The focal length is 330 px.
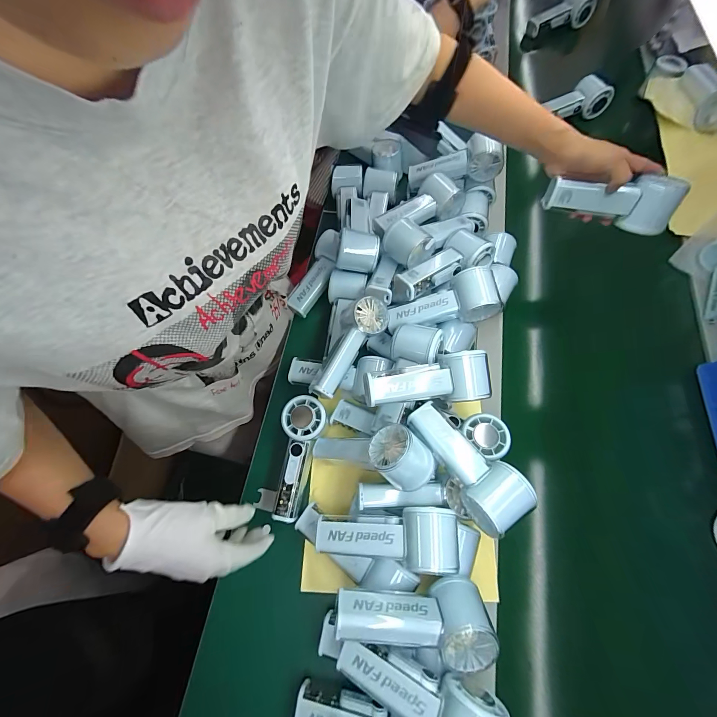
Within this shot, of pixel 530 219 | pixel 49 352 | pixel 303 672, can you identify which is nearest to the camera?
pixel 49 352

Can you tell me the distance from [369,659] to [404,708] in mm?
45

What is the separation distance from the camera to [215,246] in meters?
0.22

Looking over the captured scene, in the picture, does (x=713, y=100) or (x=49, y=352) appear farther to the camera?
(x=713, y=100)

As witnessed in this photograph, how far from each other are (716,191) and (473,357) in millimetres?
548

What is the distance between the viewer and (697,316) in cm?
51.6

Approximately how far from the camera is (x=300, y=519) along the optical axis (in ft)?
1.34

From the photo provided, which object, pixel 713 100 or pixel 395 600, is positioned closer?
pixel 395 600

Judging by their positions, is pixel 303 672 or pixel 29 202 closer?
pixel 29 202

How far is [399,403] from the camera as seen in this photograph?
0.41 meters

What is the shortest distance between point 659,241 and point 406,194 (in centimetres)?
46.3

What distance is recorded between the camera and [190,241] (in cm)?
20.5

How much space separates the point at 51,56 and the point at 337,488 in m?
0.43

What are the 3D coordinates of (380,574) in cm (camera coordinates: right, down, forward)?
(2.6, 24.6, 37.4)

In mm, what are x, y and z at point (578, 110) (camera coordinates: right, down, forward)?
(451, -508, 675)

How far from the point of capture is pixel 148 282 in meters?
0.19

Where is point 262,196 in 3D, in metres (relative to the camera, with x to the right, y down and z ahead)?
(-0.065, -0.110, 0.225)

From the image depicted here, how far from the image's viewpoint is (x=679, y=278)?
0.56 m

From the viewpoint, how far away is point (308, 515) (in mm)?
412

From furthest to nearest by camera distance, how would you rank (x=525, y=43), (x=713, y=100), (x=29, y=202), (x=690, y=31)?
(x=525, y=43)
(x=690, y=31)
(x=713, y=100)
(x=29, y=202)

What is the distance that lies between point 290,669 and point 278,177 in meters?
0.52

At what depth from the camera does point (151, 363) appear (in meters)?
0.23

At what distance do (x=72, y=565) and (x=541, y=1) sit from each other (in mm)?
1972
